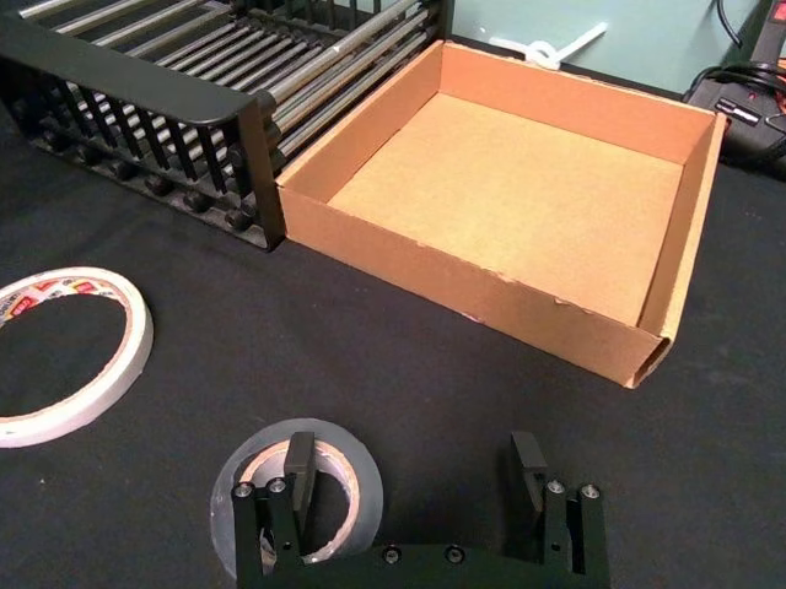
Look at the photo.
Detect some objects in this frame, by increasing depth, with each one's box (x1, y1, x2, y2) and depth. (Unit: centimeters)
1. gray tape roll: [210, 418, 383, 578]; 17.4 cm
2. white tape roll: [0, 268, 152, 448]; 20.0 cm
3. black roller conveyor: [0, 0, 448, 250]; 20.4 cm
4. cardboard box: [279, 42, 725, 388]; 29.6 cm
5. black electronic device: [684, 0, 786, 179]; 30.9 cm
6. white plastic part: [489, 22, 608, 70]; 41.7 cm

